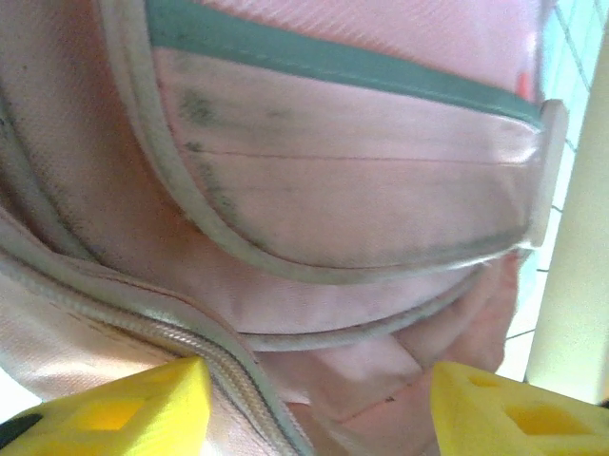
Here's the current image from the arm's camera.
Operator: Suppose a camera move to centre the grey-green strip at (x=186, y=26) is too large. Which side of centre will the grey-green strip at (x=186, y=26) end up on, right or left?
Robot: right
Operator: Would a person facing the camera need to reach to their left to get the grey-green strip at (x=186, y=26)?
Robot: no
